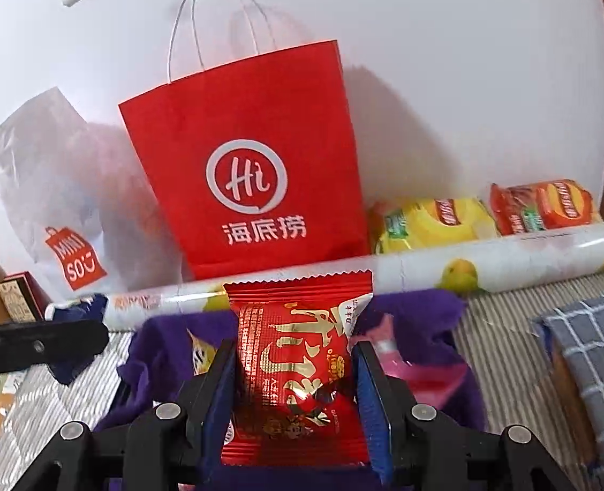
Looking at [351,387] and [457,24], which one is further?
[457,24]

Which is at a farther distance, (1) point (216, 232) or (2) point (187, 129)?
(1) point (216, 232)

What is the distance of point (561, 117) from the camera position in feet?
1.183

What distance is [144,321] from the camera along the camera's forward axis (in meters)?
0.365

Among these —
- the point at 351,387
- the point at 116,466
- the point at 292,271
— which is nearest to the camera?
the point at 116,466

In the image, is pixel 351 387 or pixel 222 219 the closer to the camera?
pixel 351 387

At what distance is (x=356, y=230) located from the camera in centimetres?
35.7

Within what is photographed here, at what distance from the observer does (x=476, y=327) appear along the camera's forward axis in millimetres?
305

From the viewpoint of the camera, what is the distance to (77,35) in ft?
1.114

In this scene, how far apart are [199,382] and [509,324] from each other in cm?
32.9

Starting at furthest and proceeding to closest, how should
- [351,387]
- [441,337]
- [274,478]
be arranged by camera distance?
1. [441,337]
2. [274,478]
3. [351,387]

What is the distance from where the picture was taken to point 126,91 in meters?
0.397

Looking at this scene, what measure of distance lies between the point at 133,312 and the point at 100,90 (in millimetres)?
336

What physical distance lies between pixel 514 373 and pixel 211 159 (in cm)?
36.4

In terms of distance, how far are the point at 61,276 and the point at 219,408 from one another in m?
0.455

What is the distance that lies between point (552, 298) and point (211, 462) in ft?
1.304

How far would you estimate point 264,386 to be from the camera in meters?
0.101

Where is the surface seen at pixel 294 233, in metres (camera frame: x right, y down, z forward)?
(-0.008, -0.013, 0.362)

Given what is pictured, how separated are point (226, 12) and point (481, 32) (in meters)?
0.333

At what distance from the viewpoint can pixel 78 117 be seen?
1.062 ft

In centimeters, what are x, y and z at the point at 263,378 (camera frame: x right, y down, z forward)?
(-1.3, 4.4, 10.2)

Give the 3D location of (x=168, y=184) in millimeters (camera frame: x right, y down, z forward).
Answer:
(-146, -69, 339)

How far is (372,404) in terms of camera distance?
86mm
